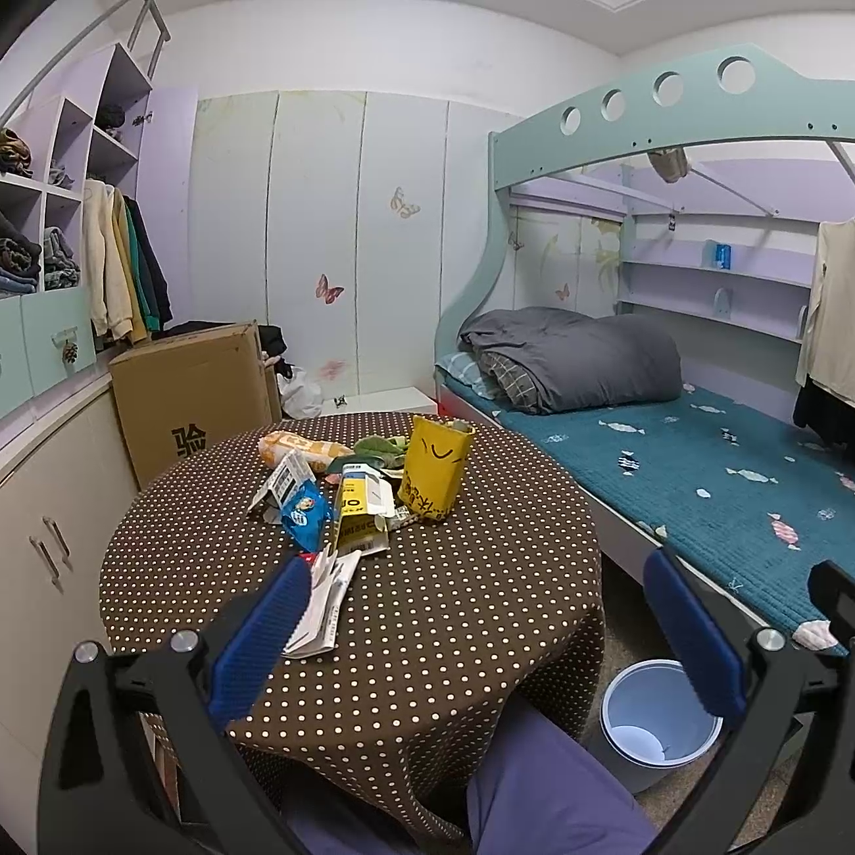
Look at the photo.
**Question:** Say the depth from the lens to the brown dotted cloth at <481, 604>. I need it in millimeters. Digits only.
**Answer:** 290

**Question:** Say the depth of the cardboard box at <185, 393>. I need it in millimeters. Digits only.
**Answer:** 867

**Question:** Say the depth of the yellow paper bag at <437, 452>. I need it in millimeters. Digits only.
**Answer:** 374

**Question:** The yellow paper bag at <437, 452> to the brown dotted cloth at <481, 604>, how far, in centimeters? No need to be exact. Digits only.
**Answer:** 15

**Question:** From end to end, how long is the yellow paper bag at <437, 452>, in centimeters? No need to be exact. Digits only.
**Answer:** 9

